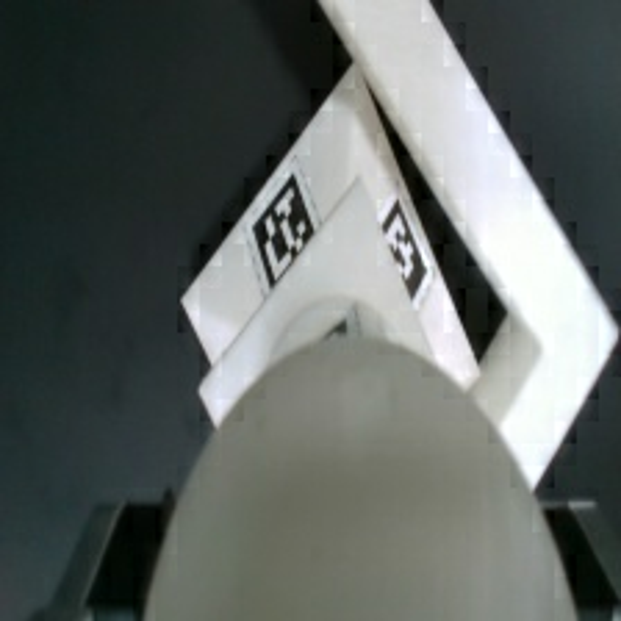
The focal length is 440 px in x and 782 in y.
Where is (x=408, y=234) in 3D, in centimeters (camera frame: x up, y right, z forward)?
(1.5, 3.5, 16.4)

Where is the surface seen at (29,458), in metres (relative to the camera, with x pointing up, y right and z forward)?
(-0.038, -0.124, 0.191)

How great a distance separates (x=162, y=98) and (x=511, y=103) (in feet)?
0.448

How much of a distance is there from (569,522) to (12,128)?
0.659ft

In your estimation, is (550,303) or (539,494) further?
(539,494)

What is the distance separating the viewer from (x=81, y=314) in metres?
0.182

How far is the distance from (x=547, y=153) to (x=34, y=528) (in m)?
0.236

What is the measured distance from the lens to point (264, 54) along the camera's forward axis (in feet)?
0.554

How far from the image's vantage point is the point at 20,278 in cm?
18.0

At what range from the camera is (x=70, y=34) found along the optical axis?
16.8 cm

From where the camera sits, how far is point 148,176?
6.89 inches

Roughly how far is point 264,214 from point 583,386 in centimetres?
11.9

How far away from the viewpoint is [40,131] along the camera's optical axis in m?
0.173

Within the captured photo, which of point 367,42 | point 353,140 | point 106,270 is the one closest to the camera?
point 367,42

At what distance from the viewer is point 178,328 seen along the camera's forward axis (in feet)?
0.601

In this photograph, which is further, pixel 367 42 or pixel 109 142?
pixel 109 142

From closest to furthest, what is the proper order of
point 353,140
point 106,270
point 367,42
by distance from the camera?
point 367,42, point 353,140, point 106,270

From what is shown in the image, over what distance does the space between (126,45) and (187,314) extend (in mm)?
63

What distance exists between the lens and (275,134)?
173 millimetres

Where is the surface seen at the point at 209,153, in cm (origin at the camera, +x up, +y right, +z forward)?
(3.4, -4.2, 17.4)

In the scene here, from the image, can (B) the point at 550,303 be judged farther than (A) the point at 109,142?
No

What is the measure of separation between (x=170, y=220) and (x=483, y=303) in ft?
0.426

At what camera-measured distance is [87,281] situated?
18.1cm
